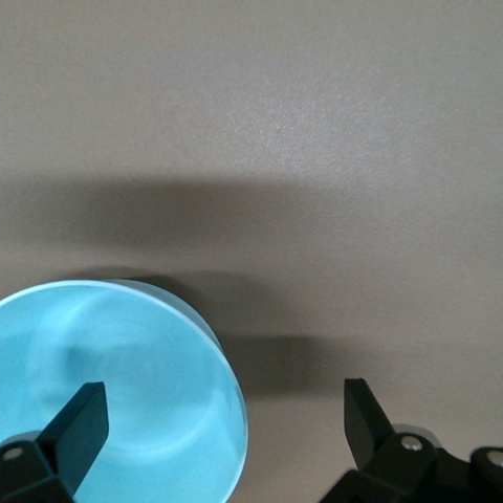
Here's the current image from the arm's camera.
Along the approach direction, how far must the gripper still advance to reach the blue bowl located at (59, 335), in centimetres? Roughly 3.6 centimeters ahead of the tips.
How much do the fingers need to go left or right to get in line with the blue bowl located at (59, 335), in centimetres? 8.4 centimeters to the left to line up with the blue bowl located at (59, 335).
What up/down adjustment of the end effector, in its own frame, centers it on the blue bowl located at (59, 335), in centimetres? Approximately 1.5 centimeters up.
